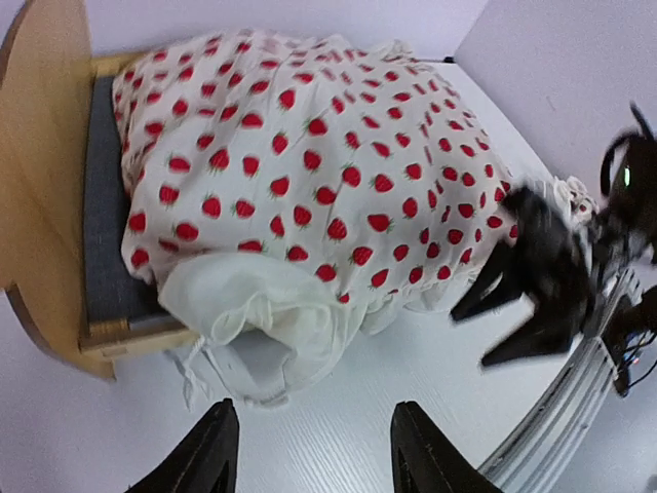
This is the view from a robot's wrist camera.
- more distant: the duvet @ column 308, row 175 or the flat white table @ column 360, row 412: flat white table
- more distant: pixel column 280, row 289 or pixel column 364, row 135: pixel column 364, row 135
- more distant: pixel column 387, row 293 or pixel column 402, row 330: pixel column 402, row 330
